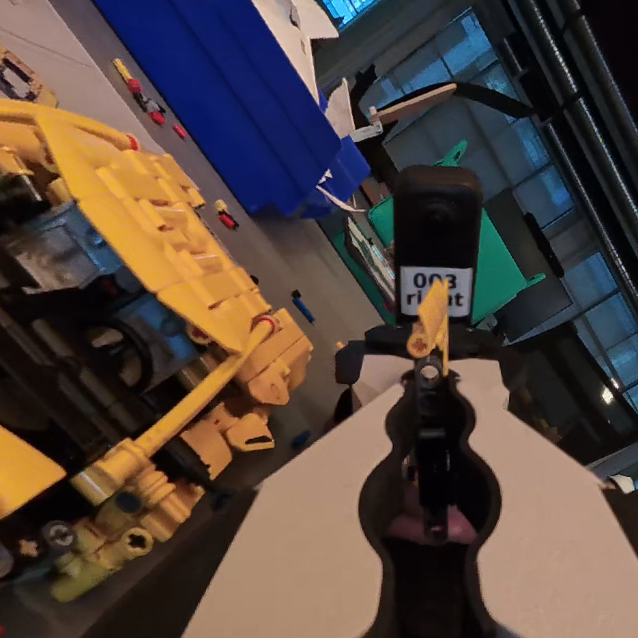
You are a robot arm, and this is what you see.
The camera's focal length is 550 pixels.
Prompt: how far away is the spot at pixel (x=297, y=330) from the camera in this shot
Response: 27.9 centimeters

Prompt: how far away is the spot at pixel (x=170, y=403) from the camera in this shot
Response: 19.5 centimeters

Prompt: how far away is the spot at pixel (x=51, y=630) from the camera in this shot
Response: 13.9 centimeters

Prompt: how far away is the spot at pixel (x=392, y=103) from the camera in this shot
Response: 152.3 centimeters

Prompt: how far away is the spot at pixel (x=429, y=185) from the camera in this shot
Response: 28.1 centimeters

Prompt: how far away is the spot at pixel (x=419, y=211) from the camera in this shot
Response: 28.7 centimeters

